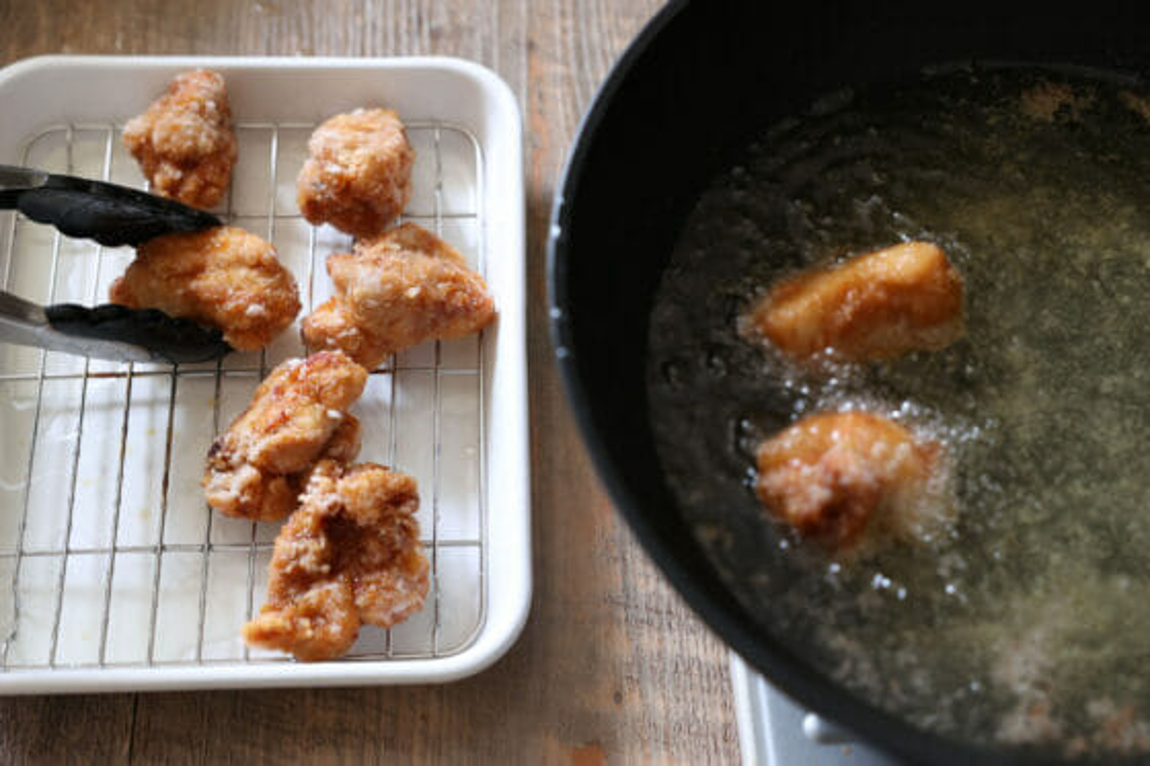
- Estimate the physical length of the fried chicken piece @ (865, 307) from the picture. Use mm. Just the number.
= 62
- Tell me if the fried chicken piece @ (865, 307) would slide into a 12 mm opening without touching the sides.
= no
